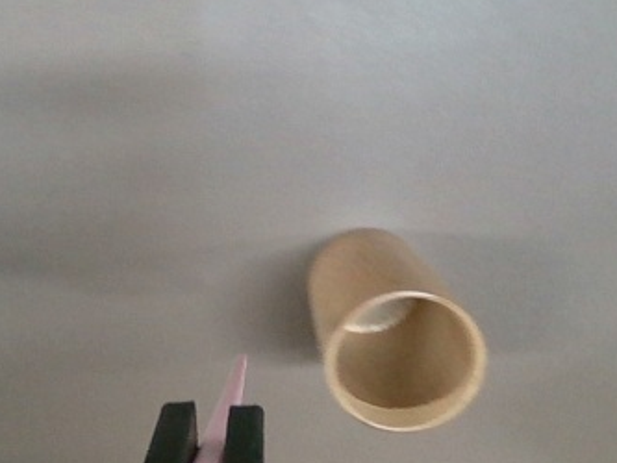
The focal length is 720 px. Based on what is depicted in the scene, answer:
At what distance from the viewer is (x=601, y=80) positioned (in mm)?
475

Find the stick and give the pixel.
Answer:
(214, 443)

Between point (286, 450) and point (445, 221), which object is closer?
point (445, 221)

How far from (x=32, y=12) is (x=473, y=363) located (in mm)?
336

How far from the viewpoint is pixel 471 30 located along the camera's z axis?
1.505 feet

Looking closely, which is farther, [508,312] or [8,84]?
[508,312]

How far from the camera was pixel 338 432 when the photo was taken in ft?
1.742

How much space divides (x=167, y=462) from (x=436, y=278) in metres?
0.302

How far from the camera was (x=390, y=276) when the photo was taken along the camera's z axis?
0.408 m

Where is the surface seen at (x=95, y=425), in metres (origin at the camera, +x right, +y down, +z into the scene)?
(-0.153, 0.138, 0.513)

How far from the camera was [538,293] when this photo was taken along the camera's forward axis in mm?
513

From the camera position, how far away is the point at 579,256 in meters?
0.507

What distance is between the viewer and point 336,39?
0.453m

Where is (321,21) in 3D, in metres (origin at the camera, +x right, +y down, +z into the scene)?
(0.008, -0.134, 0.449)

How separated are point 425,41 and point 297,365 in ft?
0.780

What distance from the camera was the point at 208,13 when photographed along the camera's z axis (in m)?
0.442

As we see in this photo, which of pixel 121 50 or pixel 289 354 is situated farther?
pixel 289 354

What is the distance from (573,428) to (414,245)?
0.186 meters
